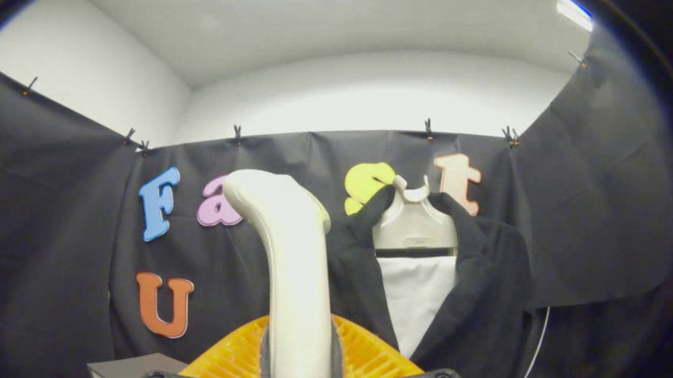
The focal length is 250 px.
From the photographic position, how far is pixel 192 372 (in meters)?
0.058

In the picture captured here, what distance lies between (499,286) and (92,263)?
1.230m

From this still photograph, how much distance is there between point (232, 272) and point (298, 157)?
1.690 feet

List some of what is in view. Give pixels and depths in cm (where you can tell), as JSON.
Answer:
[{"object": "hanging jacket", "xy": [471, 289], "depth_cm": 26.3}, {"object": "pale hanger", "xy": [415, 222]}, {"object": "garment steamer", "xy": [298, 305], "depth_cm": 10.1}, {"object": "white panel", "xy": [415, 297], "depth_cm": 28.6}]

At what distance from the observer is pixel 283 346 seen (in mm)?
87

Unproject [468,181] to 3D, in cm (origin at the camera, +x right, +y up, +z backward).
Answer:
(49.7, 4.5, -86.7)

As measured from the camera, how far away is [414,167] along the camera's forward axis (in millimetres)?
897

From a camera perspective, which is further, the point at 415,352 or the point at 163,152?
the point at 163,152

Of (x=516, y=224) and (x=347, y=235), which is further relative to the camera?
(x=516, y=224)

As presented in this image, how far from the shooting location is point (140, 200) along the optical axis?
33.61 inches

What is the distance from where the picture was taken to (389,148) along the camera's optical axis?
3.047ft

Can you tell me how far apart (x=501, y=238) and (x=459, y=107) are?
0.980m

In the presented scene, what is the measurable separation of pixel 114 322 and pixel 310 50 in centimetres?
200.4

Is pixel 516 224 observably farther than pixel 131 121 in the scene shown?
No

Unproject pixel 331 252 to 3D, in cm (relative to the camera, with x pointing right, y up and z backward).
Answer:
(-0.6, -9.4, -32.5)

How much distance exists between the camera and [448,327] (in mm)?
244

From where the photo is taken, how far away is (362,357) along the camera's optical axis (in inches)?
3.34

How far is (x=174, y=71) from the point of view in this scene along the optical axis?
144.2cm
